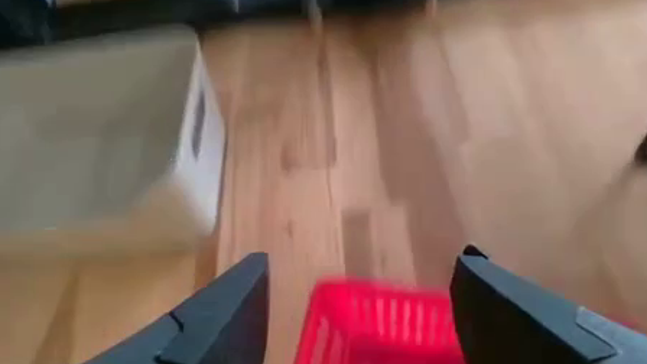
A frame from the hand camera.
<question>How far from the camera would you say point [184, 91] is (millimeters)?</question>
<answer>377</answer>
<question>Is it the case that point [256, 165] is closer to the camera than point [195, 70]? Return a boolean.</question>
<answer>False</answer>
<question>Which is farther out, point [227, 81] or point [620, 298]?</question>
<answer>point [227, 81]</answer>
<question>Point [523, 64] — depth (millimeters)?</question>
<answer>399</answer>
